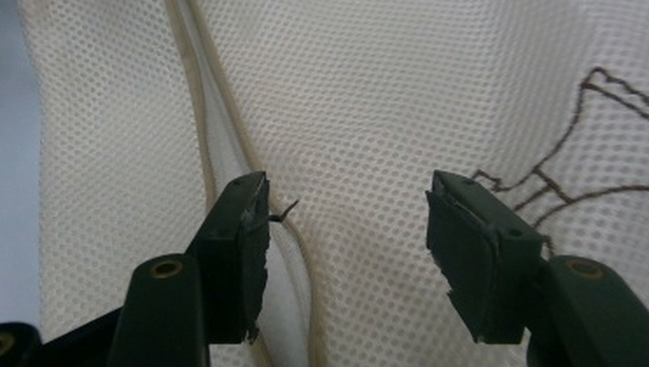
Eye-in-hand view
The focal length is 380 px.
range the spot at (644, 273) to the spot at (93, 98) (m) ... 0.228
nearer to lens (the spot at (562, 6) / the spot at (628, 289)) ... spot at (628, 289)
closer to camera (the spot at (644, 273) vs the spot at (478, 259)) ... spot at (478, 259)
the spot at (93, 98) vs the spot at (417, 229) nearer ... spot at (417, 229)
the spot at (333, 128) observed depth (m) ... 0.166
